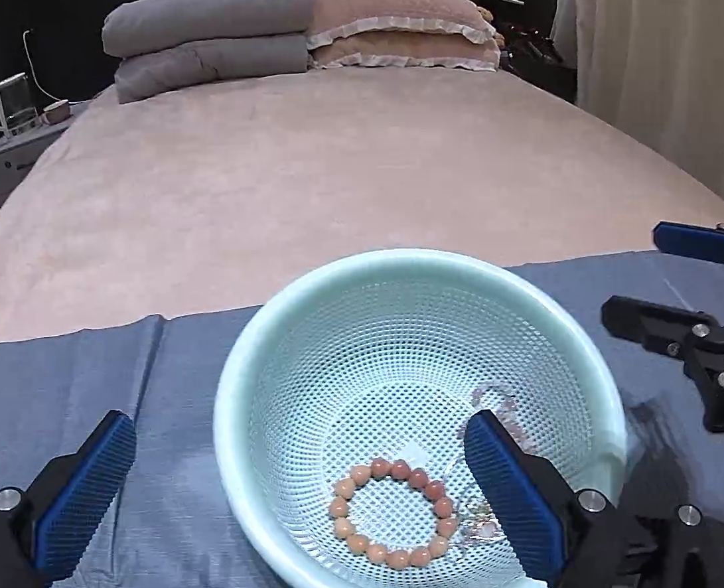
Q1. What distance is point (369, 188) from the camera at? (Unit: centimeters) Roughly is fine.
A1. 49

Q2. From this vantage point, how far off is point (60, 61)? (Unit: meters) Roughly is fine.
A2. 1.07

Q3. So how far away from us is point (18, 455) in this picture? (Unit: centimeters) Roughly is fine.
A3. 20

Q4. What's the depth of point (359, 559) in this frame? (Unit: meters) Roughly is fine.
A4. 0.19

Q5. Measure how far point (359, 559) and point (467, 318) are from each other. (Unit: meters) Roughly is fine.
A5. 0.17

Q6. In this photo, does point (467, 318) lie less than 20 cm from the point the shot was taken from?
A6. No.

